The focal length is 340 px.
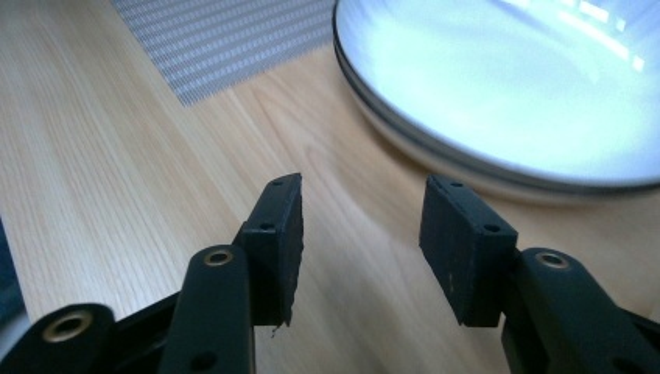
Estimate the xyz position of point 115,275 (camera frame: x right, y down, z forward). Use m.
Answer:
(-0.082, 0.034, 0.130)

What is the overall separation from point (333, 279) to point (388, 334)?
28 mm

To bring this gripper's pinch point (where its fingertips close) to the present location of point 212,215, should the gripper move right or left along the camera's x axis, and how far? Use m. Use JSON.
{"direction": "left", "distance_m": 0.059}

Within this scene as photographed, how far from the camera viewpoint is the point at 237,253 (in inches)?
2.75

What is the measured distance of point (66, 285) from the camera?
12.7 cm

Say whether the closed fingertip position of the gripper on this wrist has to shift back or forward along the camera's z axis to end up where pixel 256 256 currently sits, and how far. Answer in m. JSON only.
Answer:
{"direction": "back", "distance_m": 0.040}

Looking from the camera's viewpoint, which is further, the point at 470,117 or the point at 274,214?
the point at 470,117

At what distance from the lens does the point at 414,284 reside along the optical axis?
0.131m

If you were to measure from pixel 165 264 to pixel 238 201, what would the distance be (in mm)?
38

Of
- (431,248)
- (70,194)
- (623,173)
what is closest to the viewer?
(431,248)

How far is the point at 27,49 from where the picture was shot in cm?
20.1

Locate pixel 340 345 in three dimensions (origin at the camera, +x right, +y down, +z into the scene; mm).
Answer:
(4, 56, 119)

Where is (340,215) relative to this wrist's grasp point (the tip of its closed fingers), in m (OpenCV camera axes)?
(-0.004, 0.006, 0.034)

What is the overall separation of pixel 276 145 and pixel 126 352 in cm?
11.8

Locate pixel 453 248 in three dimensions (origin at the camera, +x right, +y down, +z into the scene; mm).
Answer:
(30, 15, 81)

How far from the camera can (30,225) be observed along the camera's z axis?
0.140m

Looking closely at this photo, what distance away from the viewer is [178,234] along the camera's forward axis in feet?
0.458

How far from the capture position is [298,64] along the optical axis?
20.0cm

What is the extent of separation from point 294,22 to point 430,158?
14.7 cm

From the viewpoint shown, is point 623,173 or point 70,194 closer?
point 623,173

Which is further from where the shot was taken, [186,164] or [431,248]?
[186,164]

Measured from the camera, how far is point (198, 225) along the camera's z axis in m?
0.142

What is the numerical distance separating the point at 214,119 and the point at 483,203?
0.139 m

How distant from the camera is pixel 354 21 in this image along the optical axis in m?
0.173

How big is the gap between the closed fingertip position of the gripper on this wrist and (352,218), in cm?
3.4

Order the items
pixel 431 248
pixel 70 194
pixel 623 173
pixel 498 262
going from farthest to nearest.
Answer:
pixel 70 194 > pixel 623 173 > pixel 431 248 > pixel 498 262

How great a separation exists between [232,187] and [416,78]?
0.362 ft
